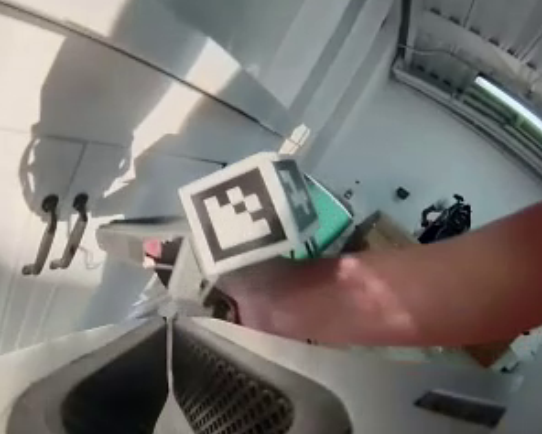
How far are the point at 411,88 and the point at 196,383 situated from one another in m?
5.072

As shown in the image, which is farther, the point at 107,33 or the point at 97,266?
the point at 97,266

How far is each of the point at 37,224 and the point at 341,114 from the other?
3.576 meters

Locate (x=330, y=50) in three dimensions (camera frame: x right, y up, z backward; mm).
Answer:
(590, 1380, -2232)

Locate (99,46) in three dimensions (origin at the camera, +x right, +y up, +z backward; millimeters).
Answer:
(-122, 133, -158)

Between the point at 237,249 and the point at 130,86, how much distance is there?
177 millimetres

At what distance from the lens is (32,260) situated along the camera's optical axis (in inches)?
9.35

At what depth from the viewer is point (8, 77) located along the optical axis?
0.370 feet

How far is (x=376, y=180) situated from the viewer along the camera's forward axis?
4.487 meters

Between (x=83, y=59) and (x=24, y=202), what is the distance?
0.149 meters

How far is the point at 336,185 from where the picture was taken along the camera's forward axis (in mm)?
4589

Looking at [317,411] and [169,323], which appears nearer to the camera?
[317,411]

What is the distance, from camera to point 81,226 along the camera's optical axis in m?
0.271

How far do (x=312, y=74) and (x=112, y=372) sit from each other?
2.483 m

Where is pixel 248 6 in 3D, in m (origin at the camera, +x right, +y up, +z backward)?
(-0.036, 0.961, -1.092)

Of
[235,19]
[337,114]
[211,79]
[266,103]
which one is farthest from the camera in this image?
[337,114]

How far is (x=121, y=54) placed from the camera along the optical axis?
0.179 metres

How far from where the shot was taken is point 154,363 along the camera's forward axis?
93 millimetres

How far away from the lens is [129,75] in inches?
7.97

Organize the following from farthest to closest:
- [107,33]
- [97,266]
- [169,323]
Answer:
[97,266] → [107,33] → [169,323]

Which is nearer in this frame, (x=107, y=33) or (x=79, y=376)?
(x=79, y=376)

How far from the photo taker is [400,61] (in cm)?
399.4

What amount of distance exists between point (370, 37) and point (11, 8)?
300.3cm
